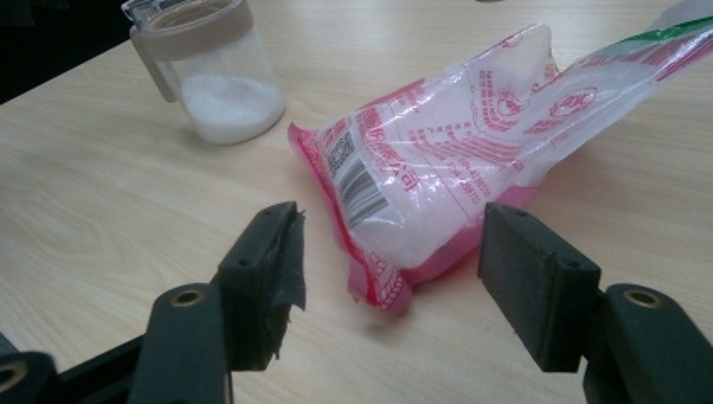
**Question:** The point at [332, 253] is how far from the camera?
**Answer:** roughly 7.8 inches

**Question:** Can you measure the point at [490, 197] to the point at [54, 101]?
**Answer:** roughly 21.8 inches

**Question:** Say whether the point at [338, 194] is located less than 3 inches from the camera that shot this. (Y/N)
**Answer:** N

**Question:** Taking depth into account, what's the distance between the point at [332, 253] and the point at [488, 115]?
**Answer:** roughly 4.4 inches

**Question:** Can you estimate how far the point at [322, 352] is from the point at [345, 271]?
**Answer:** roughly 1.7 inches

**Question:** The point at [54, 101] — depth?
**Answer:** roughly 18.2 inches

**Question:** distance camera the point at [488, 115]
**Answer:** roughly 7.7 inches

**Question:** camera to the point at [322, 352] distance pls
**Answer:** roughly 6.3 inches

